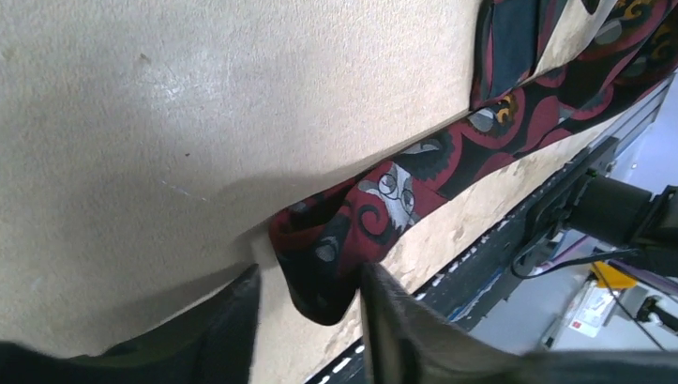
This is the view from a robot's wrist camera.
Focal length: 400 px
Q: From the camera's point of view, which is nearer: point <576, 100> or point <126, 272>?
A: point <126, 272>
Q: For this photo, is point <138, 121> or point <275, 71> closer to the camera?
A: point <138, 121>
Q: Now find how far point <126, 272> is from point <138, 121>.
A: approx. 4.6 cm
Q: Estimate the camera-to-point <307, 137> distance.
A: approx. 14.8 cm
